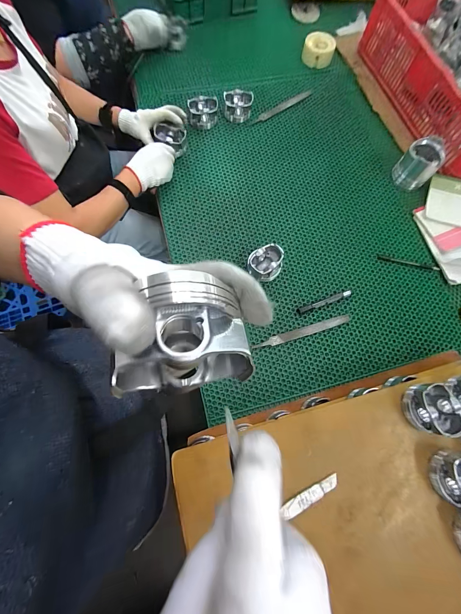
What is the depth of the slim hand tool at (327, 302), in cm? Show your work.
Edge pixels: (296, 312), (351, 292)
True size across the view ≈ 13.8 cm
Size in pixels = √((351 - 296)² + (312 - 292)²) = 59 px
Focal length ≈ 270 px
Distance from the camera = focal length × true size / size in pixels = 270 × 13.8 / 59 = 63.2 cm
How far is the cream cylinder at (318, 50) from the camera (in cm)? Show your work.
Edge pixels: (318, 31), (318, 69)
True size across the view ≈ 12.3 cm
Size in pixels = 69 - 31 = 38 px
Distance from the camera = focal length × true size / size in pixels = 270 × 12.3 / 38 = 87.4 cm
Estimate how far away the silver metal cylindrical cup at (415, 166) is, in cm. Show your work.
Edge pixels: (441, 139), (398, 187)
True size across the view ≈ 17.3 cm
Size in pixels = √((441 - 398)² + (187 - 139)²) = 64 px
Distance from the camera = focal length × true size / size in pixels = 270 × 17.3 / 64 = 73.0 cm
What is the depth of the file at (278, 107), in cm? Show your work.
Edge pixels: (251, 123), (311, 91)
True size across the view ≈ 20.6 cm
Size in pixels = √((311 - 251)² + (123 - 91)²) = 68 px
Distance from the camera = focal length × true size / size in pixels = 270 × 20.6 / 68 = 81.8 cm
